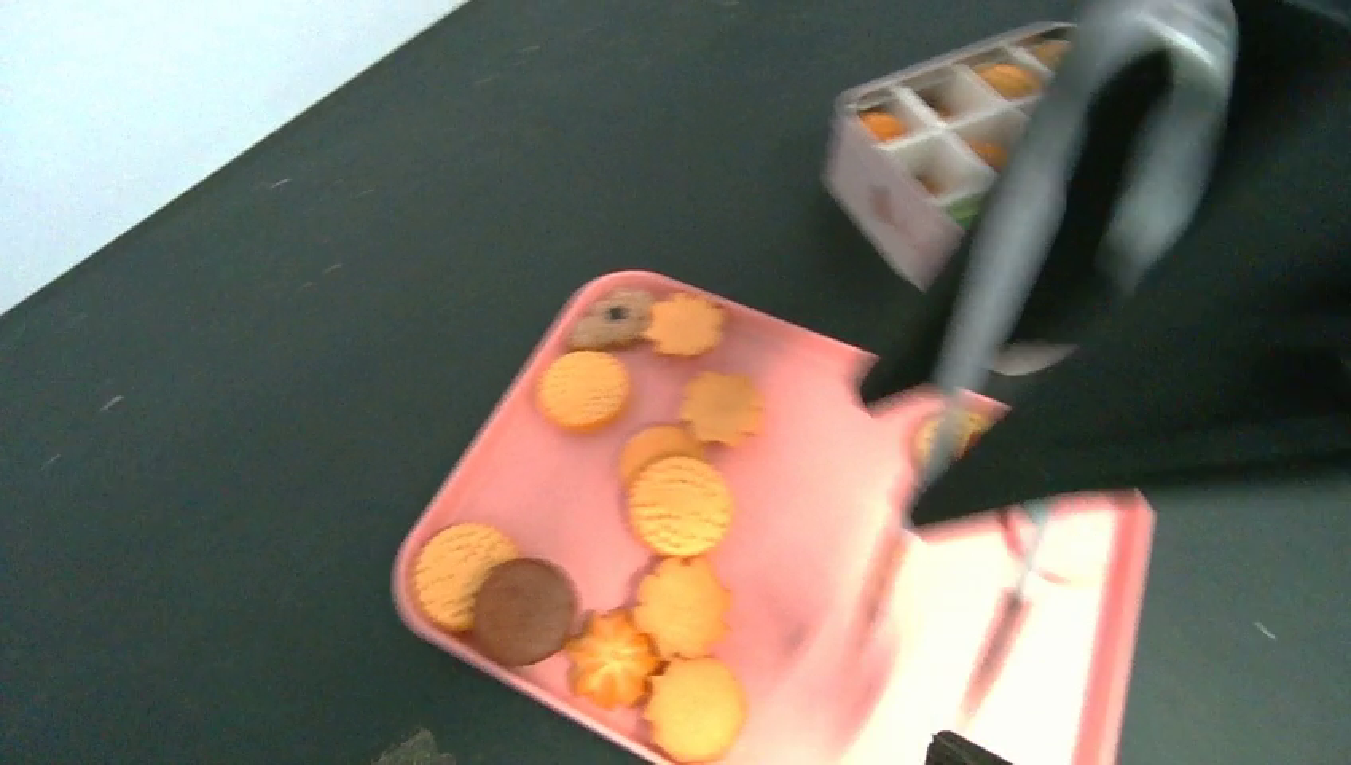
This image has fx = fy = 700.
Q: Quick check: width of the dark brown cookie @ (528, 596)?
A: 0.04m.
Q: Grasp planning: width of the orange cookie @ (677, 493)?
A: 0.05m.
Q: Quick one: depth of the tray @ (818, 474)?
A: 0.34m.
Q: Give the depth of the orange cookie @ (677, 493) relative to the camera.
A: 0.32m.
